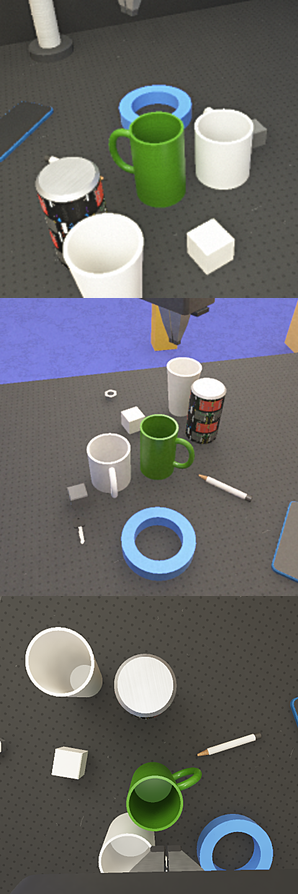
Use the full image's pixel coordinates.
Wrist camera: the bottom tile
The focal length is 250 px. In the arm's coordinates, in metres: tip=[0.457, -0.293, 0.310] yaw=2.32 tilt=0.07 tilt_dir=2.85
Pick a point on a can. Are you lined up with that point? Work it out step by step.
Can: pixel (145, 685)
Spot straight below the gripper: (153, 770)
Gap right in the image: about -0.008 m
Gap up in the image: about 0.112 m
Image right, in the arm's axes = (cos(yaw), sin(yaw)) = (cos(2.32), sin(2.32)) = (-0.681, 0.732)
Image up, in the arm's axes = (-sin(yaw), cos(yaw)) = (-0.732, -0.681)
Move = gap right * image right + gap up * image up = -0.008 * (-0.681, 0.732) + 0.112 * (-0.732, -0.681) = (-0.077, -0.082) m
New position = tip + move = (0.457, -0.293) + (-0.077, -0.082) = (0.380, -0.375) m
Distance to move = sqrt((-0.077)^2 + (-0.082)^2) = 0.112 m
Lined up (within 0.02 m)? 0.112 >= 0.02, so no
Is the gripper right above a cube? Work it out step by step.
Cube: pixel (70, 762)
Spot straight below the gripper: (153, 770)
Gap right in the image: about -0.116 m
Gap up in the image: about 0.022 m
Image right, in the arm's axes = (cos(yaw), sin(yaw)) = (cos(2.32), sin(2.32)) = (-0.681, 0.732)
Image up, in the arm's axes = (-sin(yaw), cos(yaw)) = (-0.732, -0.681)
Move = gap right * image right + gap up * image up = -0.116 * (-0.681, 0.732) + 0.022 * (-0.732, -0.681) = (0.063, -0.100) m
New position = tip + move = (0.457, -0.293) + (0.063, -0.100) = (0.520, -0.393) m
Distance to move = sqrt(0.063^2 + (-0.100)^2) = 0.118 m
Lined up (within 0.02 m)? 0.118 >= 0.02, so no
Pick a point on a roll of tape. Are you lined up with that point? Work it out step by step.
Roll of tape: pixel (229, 826)
Spot straight below the gripper: (153, 770)
Gap right in the image: about 0.111 m
Gap up in the image: about -0.086 m
Image right, in the arm's axes = (cos(yaw), sin(yaw)) = (cos(2.32), sin(2.32)) = (-0.681, 0.732)
Image up, in the arm's axes = (-sin(yaw), cos(yaw)) = (-0.732, -0.681)
Move = gap right * image right + gap up * image up = 0.111 * (-0.681, 0.732) + (-0.086) * (-0.732, -0.681) = (-0.013, 0.140) m
New position = tip + move = (0.457, -0.293) + (-0.013, 0.140) = (0.444, -0.153) m
Distance to move = sqrt((-0.013)^2 + 0.140^2) = 0.141 m
Lined up (within 0.02 m)? 0.141 >= 0.02, so no
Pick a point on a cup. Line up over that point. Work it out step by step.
Cup: pixel (63, 664)
Spot straight below the gripper: (153, 770)
Gap right in the image: about -0.117 m
Gap up in the image: about 0.155 m
Image right, in the arm's axes = (cos(yaw), sin(yaw)) = (cos(2.32), sin(2.32)) = (-0.681, 0.732)
Image up, in the arm's axes = (-sin(yaw), cos(yaw)) = (-0.732, -0.681)
Move = gap right * image right + gap up * image up = -0.117 * (-0.681, 0.732) + 0.155 * (-0.732, -0.681) = (-0.034, -0.191) m
New position = tip + move = (0.457, -0.293) + (-0.034, -0.191) = (0.423, -0.484) m
Distance to move = sqrt((-0.034)^2 + (-0.191)^2) = 0.194 m
Lined up before moving (within 0.02 m)? 0.194 >= 0.02, so no
